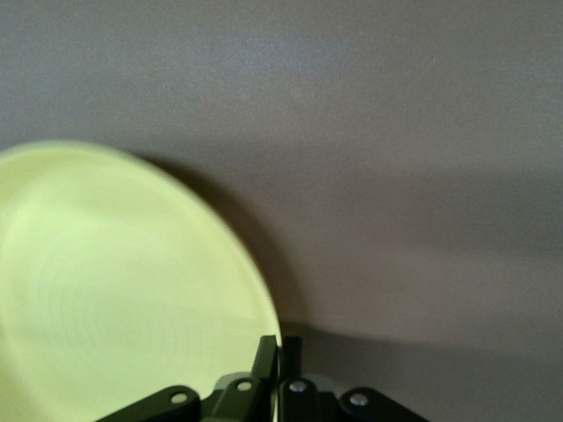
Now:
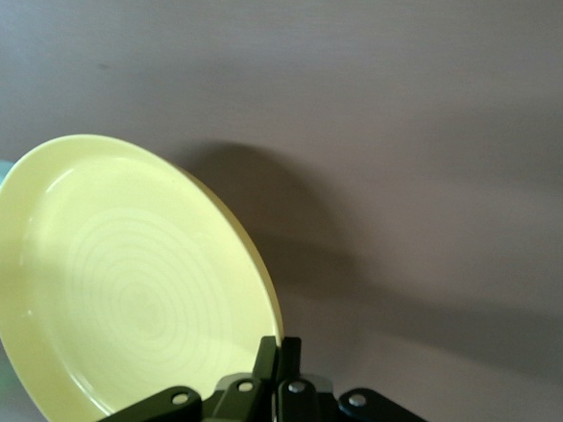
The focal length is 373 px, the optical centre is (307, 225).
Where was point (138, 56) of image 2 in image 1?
out of view
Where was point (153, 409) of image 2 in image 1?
on the gripper
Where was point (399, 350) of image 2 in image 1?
out of view
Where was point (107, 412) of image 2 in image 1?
out of view
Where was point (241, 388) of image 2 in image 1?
on the gripper
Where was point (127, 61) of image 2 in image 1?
out of view
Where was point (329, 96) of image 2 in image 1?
out of view
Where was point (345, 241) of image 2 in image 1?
out of view
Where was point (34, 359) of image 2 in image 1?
out of view
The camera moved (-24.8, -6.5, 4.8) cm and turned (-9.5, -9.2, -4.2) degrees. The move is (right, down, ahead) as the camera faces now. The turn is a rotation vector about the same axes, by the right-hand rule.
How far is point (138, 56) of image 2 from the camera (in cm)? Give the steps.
Match in image 1: out of view, so can't triangulate
Depth by eye: about 21.3 cm
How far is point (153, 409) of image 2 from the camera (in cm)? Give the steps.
Match in image 1: it moves with the camera, so can't triangulate
Depth by eye: about 10.6 cm
